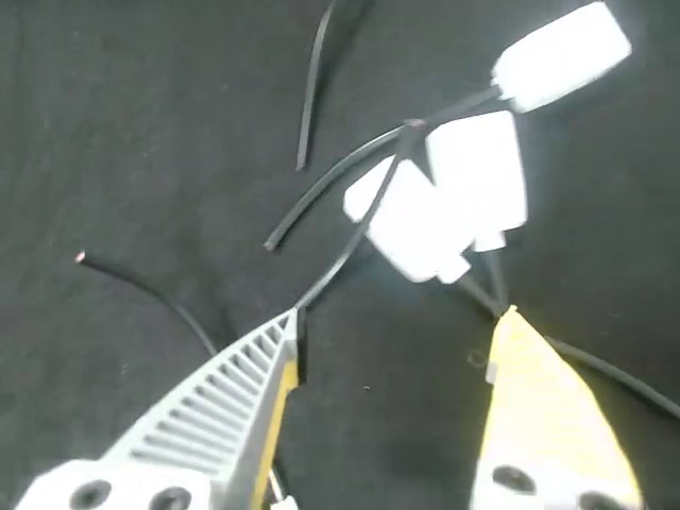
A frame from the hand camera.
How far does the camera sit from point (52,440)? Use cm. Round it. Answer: Estimated at 19 centimetres.
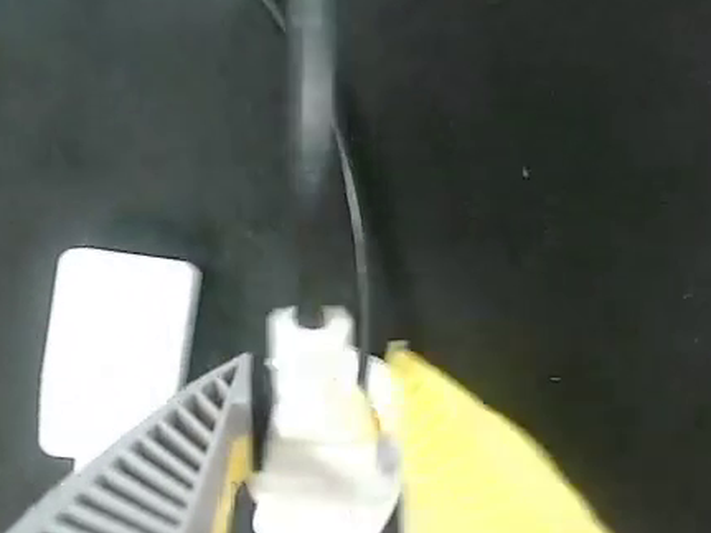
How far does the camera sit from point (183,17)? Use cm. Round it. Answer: Estimated at 19 centimetres.
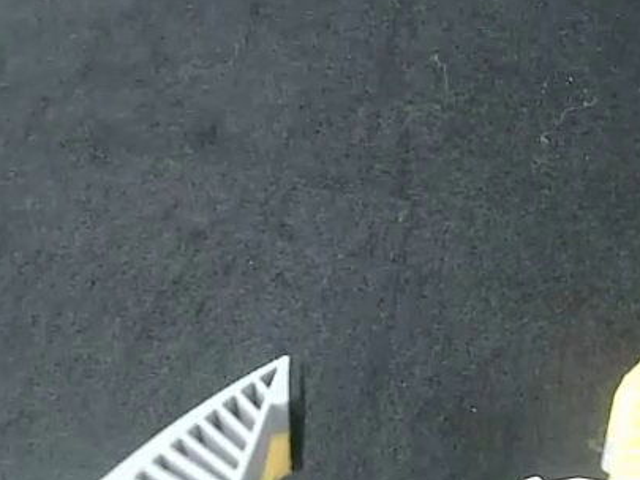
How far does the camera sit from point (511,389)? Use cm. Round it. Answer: Estimated at 18 centimetres.
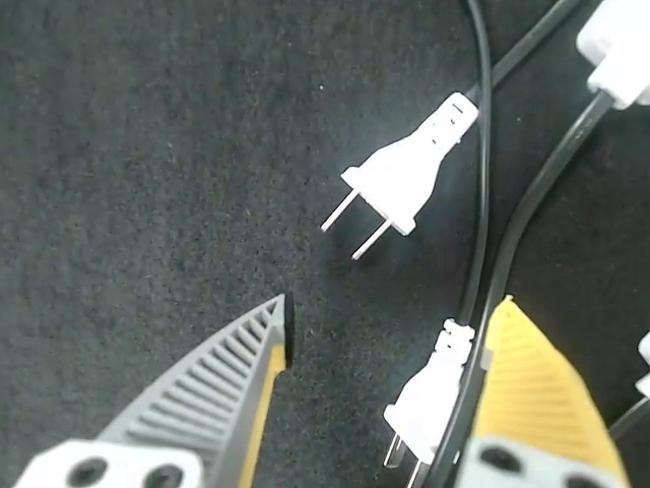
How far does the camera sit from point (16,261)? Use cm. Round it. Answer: Estimated at 15 centimetres.
